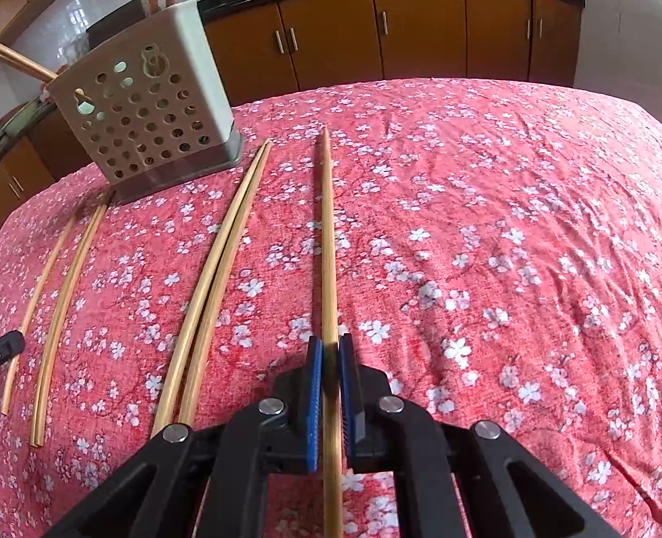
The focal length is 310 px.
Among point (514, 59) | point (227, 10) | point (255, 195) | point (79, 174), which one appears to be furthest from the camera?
point (514, 59)

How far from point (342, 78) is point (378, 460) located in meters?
1.42

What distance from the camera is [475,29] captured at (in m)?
0.97

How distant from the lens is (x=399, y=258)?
0.16 m

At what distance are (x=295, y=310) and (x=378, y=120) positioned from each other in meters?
0.19

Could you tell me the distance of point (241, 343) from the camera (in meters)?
0.14

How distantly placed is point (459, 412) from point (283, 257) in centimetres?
11.7

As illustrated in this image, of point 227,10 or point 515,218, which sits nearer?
point 515,218

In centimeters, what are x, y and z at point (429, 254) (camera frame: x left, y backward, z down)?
(-5.0, -15.3, -0.7)

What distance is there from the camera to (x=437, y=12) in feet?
3.03

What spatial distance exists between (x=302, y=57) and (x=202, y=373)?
1.33 metres

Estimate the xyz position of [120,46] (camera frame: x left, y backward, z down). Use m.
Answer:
(0.144, -0.133, -0.152)

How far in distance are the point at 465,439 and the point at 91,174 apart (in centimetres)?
47.6

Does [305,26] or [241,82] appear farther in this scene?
[241,82]

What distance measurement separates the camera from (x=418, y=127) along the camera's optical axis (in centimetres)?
23.6

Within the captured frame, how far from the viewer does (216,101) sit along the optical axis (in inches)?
8.00

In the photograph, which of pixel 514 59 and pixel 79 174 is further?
pixel 514 59

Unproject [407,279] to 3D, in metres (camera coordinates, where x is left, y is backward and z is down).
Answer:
(-0.037, -0.148, 0.005)

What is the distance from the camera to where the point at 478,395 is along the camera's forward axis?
10.8 centimetres

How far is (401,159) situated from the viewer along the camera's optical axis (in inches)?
8.25

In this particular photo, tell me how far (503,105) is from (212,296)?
31.7 centimetres

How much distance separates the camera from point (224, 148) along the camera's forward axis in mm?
227

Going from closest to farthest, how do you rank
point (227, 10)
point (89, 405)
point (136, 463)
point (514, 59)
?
point (136, 463)
point (89, 405)
point (227, 10)
point (514, 59)
